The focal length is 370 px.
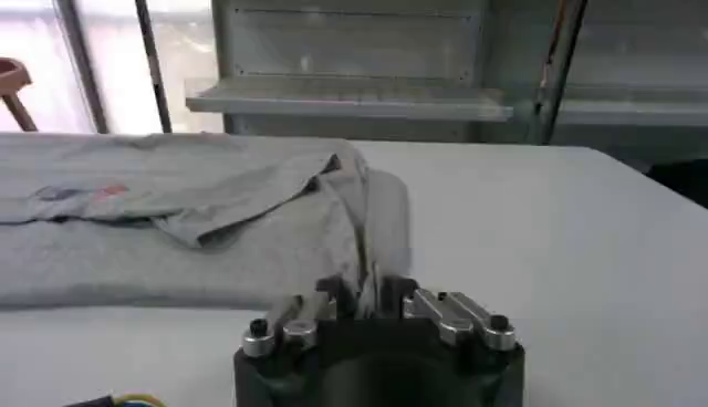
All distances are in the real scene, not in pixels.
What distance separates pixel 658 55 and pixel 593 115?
549mm

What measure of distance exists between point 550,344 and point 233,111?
3.209ft

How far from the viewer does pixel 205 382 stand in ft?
0.558

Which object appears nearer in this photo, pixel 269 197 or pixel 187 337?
pixel 187 337

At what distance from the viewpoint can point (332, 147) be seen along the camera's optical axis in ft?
1.483

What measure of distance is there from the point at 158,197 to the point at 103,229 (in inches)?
2.13

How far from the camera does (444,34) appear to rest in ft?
4.106

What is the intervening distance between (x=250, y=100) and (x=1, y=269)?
82.5 centimetres

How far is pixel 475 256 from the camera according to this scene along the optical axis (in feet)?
0.881

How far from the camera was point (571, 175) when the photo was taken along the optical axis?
418mm

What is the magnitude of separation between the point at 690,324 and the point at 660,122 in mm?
1070

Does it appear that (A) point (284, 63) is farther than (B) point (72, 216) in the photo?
Yes

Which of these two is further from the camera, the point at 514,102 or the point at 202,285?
the point at 514,102

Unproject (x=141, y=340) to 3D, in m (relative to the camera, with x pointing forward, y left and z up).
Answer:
(0.190, 0.114, -0.068)

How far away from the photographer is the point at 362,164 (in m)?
0.397

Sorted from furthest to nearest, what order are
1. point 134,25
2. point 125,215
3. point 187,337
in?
1. point 134,25
2. point 125,215
3. point 187,337

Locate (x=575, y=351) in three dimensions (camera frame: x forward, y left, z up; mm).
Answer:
(193, -116, -75)

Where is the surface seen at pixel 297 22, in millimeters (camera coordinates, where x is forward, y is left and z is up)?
(1247, 210, 642)

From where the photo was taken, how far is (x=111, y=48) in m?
1.522

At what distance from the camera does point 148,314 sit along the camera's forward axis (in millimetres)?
206

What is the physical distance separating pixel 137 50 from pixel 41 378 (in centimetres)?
172.7

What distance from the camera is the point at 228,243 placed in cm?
27.1

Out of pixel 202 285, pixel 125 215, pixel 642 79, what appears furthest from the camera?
pixel 642 79
